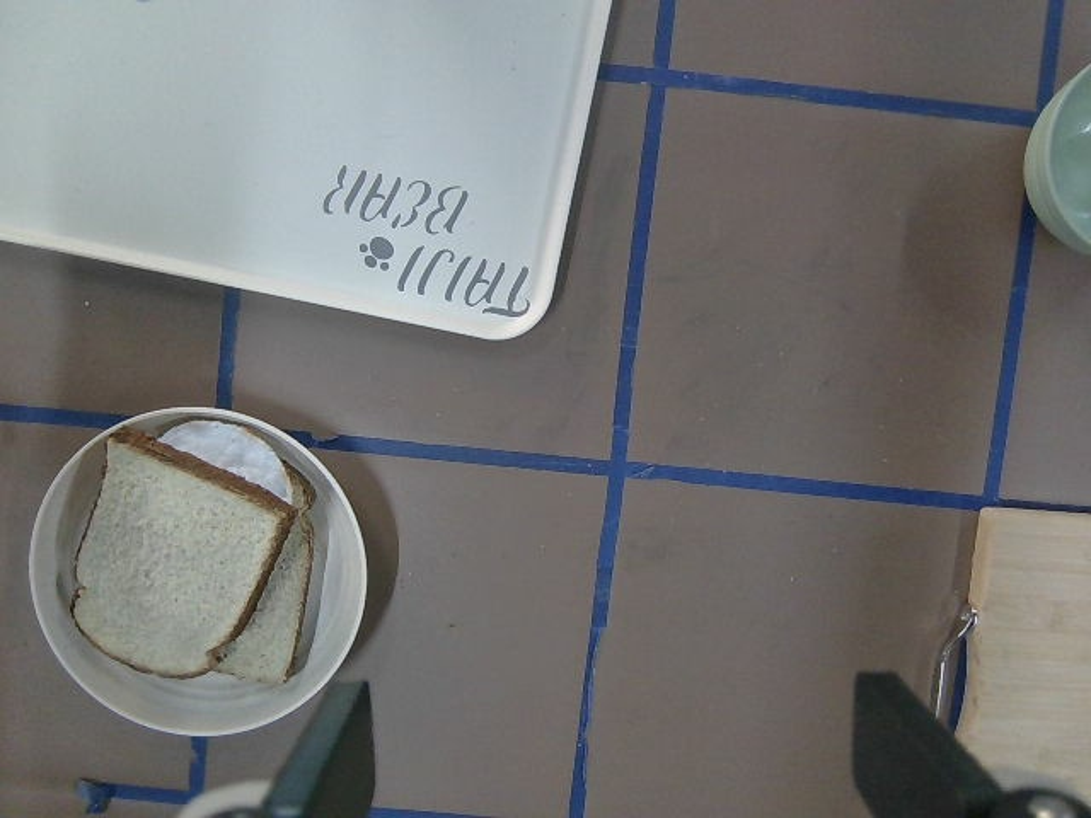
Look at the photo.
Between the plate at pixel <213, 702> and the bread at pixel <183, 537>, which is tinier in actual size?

bread

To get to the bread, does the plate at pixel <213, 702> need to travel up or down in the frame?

up

